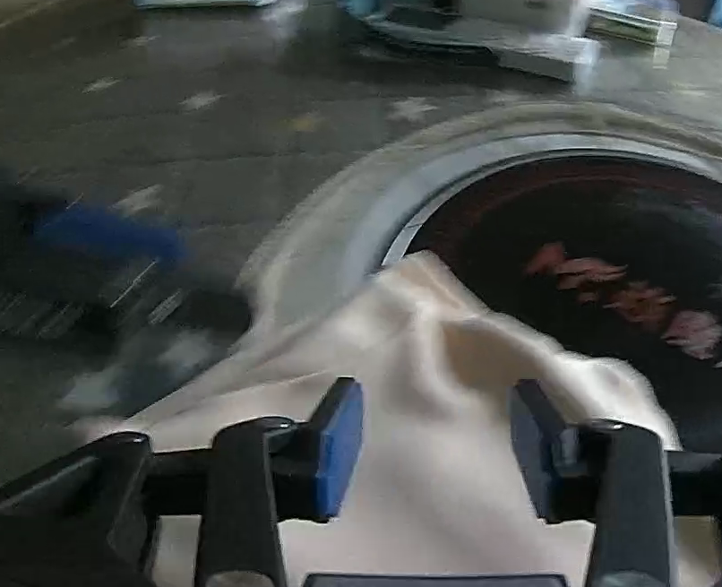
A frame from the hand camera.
**Question:** depth of the spot at pixel x=210, y=371
Use inches. Answer in a sentence.
**Answer:** From the viewpoint of this photo, the spot at pixel x=210, y=371 is 9 in away.

**Question:** Distance of the spot at pixel x=210, y=371 relative to the spot at pixel x=668, y=63 (inches)? Answer in a sentence.
**Answer:** The estimated distance from the spot at pixel x=210, y=371 to the spot at pixel x=668, y=63 is 15 in.

**Question:** hey which is further back, the spot at pixel x=668, y=63 or the spot at pixel x=691, y=297
Answer in a sentence.
**Answer:** Of the two, the spot at pixel x=668, y=63 and the spot at pixel x=691, y=297, the farther is the spot at pixel x=668, y=63.

**Question:** How far from the camera would you say the spot at pixel x=136, y=413 is (inches)? Answer in a sentence.
**Answer:** The camera is separated from the spot at pixel x=136, y=413 by 10 in.

**Question:** The spot at pixel x=269, y=359 — depth (inches)? Answer in a sentence.
**Answer:** The camera's distance to the spot at pixel x=269, y=359 comes out to 9 in.

**Question:** What's the distance between the spot at pixel x=269, y=359 and the spot at pixel x=136, y=413 (inches)? Answer in a sentence.
**Answer:** As the crow flies, the spot at pixel x=269, y=359 to the spot at pixel x=136, y=413 is 2 in.

**Question:** Is the spot at pixel x=143, y=67 nearer than 20 in to the camera or not?
**Answer:** Yes.

